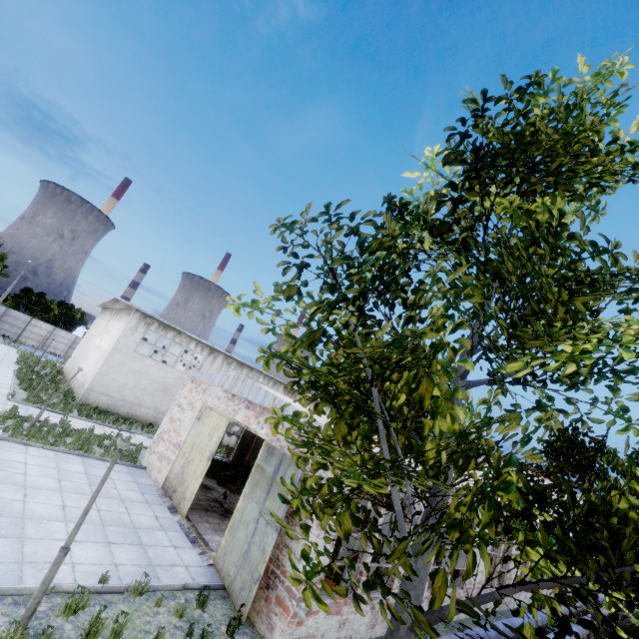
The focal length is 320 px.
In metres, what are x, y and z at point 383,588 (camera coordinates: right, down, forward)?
(0.58, 2.43, 2.88)

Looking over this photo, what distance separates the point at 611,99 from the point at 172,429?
18515 millimetres

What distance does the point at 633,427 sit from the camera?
397 centimetres

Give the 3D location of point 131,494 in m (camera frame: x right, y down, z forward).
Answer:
(-7.39, 6.88, 12.55)

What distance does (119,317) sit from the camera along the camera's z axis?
1107 inches

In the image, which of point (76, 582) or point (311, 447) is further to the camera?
point (76, 582)

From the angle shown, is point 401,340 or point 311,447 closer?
point 401,340

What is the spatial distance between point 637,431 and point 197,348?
1123 inches

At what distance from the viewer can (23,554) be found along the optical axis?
23.8 feet

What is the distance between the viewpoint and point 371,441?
3.40 metres

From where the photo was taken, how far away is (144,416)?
1009 inches

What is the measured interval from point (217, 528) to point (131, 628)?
6.27 meters

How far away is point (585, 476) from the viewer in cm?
970

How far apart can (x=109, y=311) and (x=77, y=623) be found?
32.7 metres

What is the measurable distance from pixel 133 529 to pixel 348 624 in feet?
23.4

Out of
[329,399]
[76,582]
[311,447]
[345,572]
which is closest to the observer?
[311,447]

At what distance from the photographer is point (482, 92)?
392cm

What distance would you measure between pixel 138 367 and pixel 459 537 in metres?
27.5

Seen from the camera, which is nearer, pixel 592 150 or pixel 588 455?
pixel 592 150

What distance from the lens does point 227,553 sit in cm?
967

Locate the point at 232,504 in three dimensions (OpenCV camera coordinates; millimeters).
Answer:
(-4345, 9212, 15891)

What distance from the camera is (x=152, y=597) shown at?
7621mm

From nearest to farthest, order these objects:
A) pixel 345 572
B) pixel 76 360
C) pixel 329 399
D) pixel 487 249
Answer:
pixel 329 399 < pixel 487 249 < pixel 345 572 < pixel 76 360
